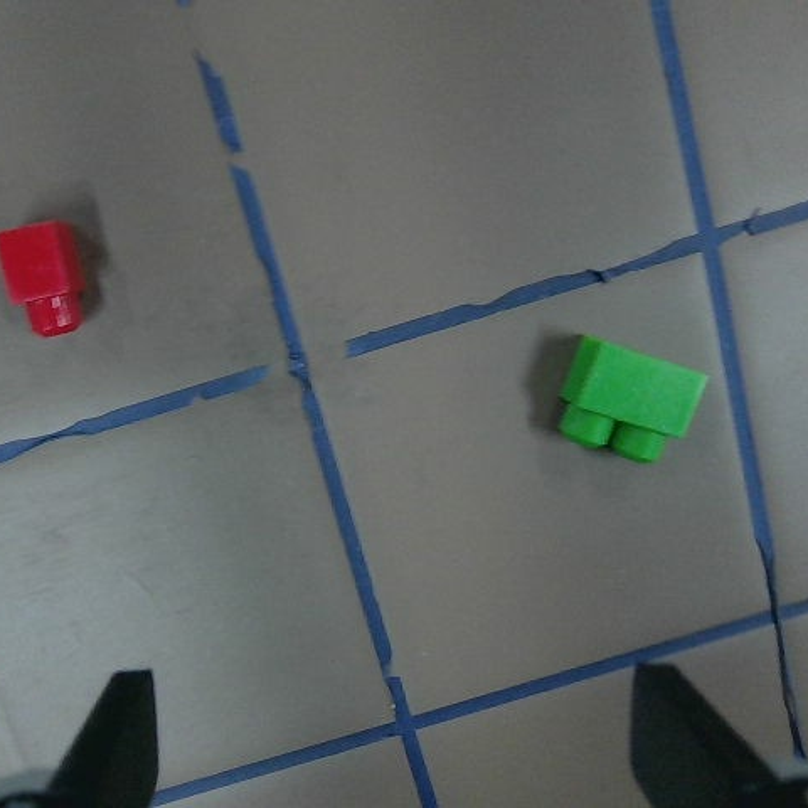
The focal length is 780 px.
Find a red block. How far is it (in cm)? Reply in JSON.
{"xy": [42, 278], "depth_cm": 40.0}
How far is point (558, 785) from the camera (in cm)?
50.2
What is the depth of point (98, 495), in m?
0.455
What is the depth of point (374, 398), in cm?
44.8
